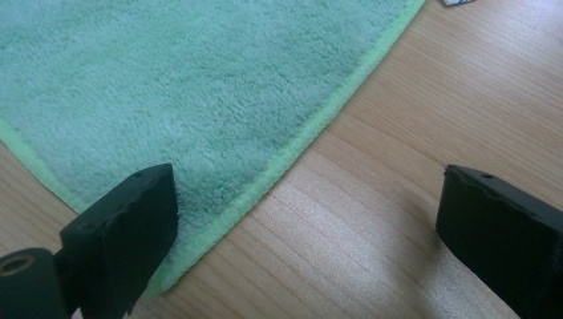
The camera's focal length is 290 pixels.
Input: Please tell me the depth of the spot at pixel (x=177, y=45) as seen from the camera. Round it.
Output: 13 centimetres
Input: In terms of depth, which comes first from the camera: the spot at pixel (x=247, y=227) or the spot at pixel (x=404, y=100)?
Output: the spot at pixel (x=247, y=227)
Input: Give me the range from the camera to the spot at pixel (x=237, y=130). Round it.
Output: 12 centimetres
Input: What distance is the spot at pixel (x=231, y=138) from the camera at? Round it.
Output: 11 centimetres
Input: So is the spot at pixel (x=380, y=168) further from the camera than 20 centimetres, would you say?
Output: no
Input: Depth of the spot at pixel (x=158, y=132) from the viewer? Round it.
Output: 11 centimetres
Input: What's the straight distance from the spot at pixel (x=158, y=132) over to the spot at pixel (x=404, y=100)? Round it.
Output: 10 centimetres
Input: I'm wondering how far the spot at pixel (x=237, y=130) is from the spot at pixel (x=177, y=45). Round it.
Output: 5 centimetres
